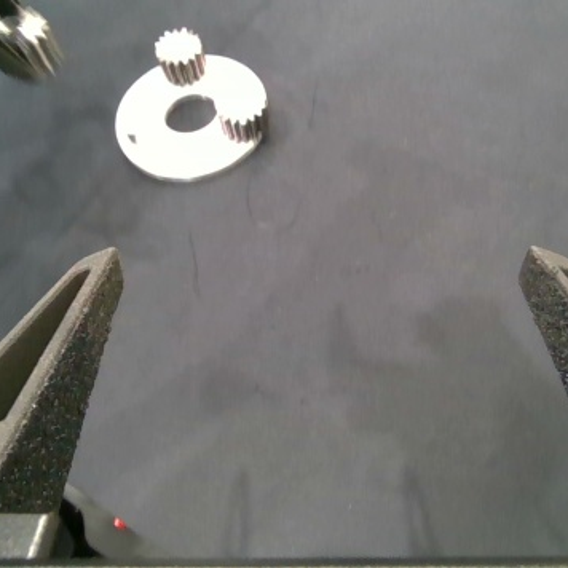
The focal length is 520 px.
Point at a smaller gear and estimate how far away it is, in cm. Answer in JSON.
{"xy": [179, 45], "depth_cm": 45.8}
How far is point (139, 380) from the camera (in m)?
0.37
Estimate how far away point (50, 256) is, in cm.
42.2
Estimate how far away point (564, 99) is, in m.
0.43
